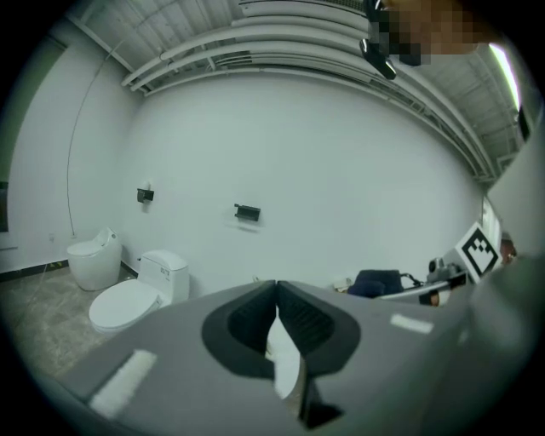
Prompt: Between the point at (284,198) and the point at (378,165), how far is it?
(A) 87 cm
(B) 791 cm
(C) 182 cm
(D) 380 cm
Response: A

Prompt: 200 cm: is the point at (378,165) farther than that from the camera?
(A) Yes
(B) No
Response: B

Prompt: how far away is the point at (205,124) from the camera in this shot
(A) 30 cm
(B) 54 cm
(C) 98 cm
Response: C

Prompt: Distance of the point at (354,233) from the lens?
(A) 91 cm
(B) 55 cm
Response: A

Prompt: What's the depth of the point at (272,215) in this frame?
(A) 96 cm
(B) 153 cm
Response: A

